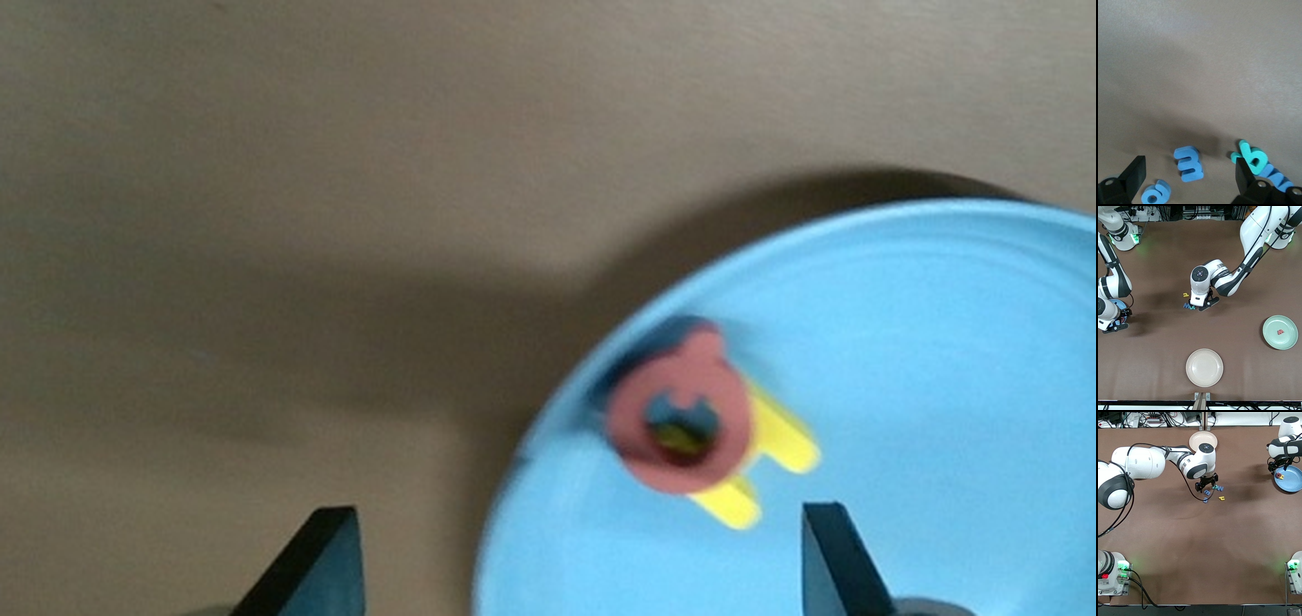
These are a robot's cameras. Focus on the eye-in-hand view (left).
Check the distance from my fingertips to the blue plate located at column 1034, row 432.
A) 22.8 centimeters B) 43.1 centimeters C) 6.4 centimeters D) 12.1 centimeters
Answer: D
